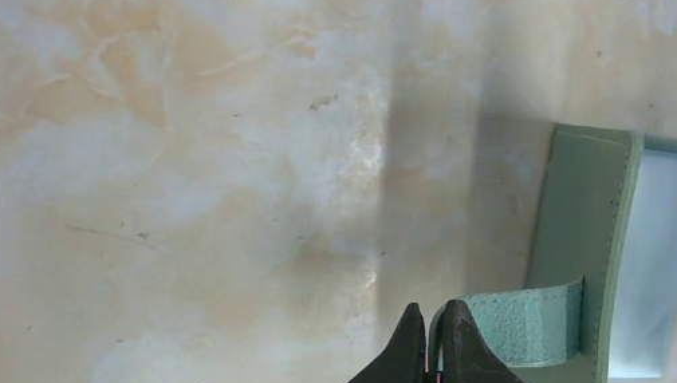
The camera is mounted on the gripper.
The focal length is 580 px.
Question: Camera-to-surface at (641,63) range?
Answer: Its depth is about 8.3 inches.

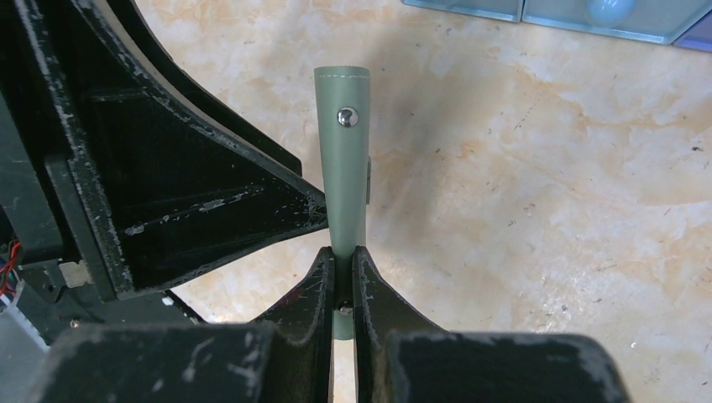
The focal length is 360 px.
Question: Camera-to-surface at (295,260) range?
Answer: Its depth is about 10.1 inches.

